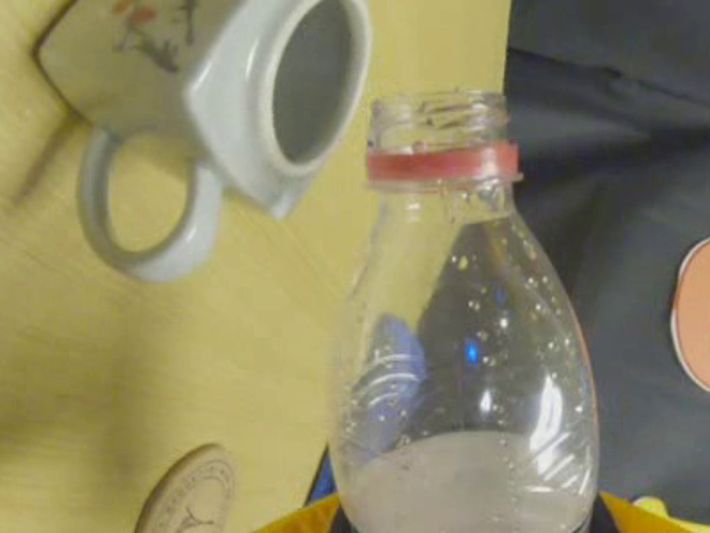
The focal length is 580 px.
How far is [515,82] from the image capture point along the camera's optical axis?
1002 mm

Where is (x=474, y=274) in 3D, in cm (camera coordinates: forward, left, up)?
(10.0, -2.1, -0.2)

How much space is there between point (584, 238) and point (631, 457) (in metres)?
0.375

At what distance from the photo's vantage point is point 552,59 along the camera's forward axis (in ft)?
3.373

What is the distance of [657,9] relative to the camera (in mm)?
818

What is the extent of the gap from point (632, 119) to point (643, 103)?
61mm

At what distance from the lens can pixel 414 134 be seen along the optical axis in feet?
0.334

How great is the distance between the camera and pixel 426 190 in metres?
0.102

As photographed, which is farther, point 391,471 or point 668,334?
point 668,334

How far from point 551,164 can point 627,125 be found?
214 mm

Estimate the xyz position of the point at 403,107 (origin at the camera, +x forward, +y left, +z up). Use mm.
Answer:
(104, -8, 34)

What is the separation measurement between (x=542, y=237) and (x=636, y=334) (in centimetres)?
21.8

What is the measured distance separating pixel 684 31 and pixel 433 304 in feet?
3.455

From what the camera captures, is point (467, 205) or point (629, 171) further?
point (629, 171)

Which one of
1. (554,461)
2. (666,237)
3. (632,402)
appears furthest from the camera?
(666,237)

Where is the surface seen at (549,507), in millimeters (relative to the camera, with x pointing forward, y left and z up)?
(98, -36, -54)

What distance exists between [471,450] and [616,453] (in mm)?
662

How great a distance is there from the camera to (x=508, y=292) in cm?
9.9

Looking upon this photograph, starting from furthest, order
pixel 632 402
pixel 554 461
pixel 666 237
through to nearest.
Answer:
pixel 666 237
pixel 632 402
pixel 554 461

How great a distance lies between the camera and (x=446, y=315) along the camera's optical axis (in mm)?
100

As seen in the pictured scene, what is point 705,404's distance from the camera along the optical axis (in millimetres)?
664

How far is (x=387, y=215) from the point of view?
4.24 inches
